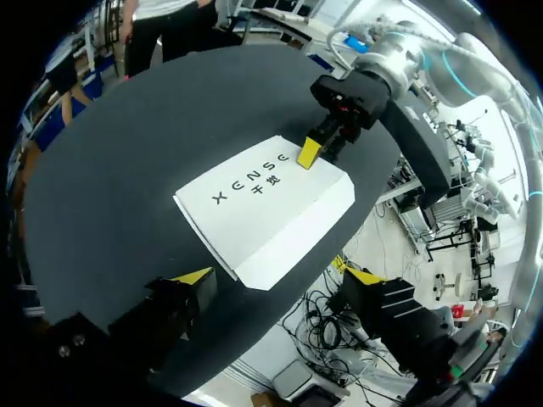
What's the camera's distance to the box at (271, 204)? About 194 mm.
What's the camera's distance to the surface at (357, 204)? About 363 mm.
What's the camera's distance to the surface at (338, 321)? About 900 mm.
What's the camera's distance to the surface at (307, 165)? About 229 mm.
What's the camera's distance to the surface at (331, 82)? About 189 mm.
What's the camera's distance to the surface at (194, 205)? About 194 mm.
